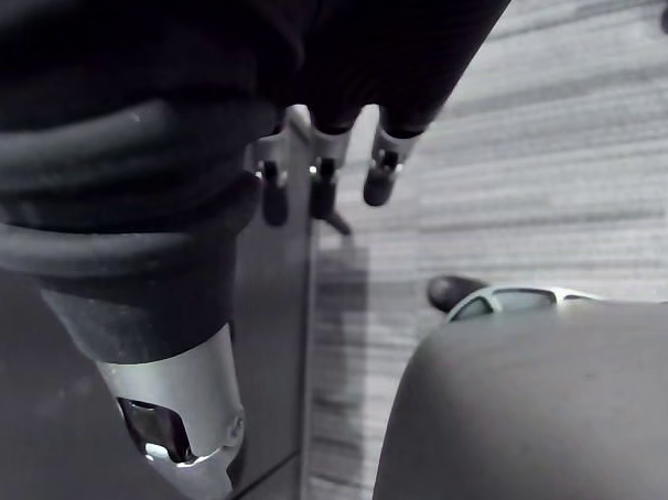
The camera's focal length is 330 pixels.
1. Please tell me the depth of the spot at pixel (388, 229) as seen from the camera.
63.8 cm
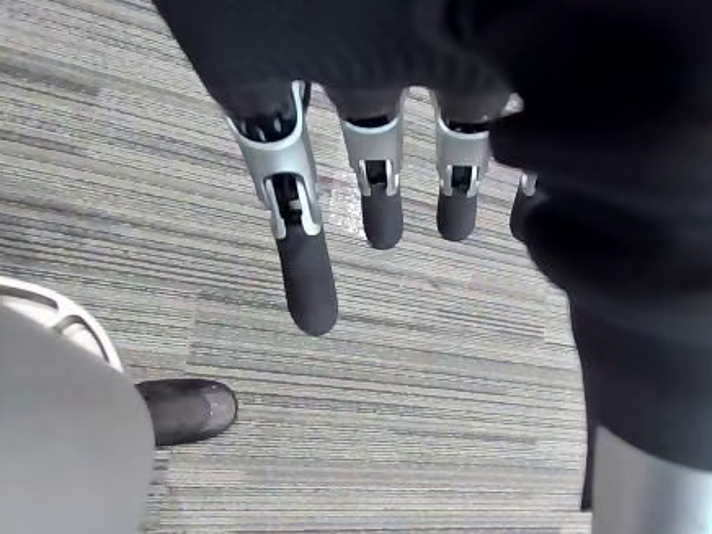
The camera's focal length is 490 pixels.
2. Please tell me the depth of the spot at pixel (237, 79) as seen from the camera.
9.4 cm
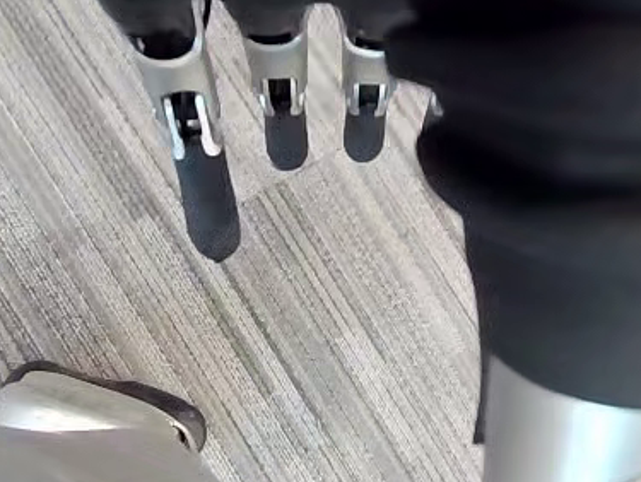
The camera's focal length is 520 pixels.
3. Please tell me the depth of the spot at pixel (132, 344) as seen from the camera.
55.5 cm
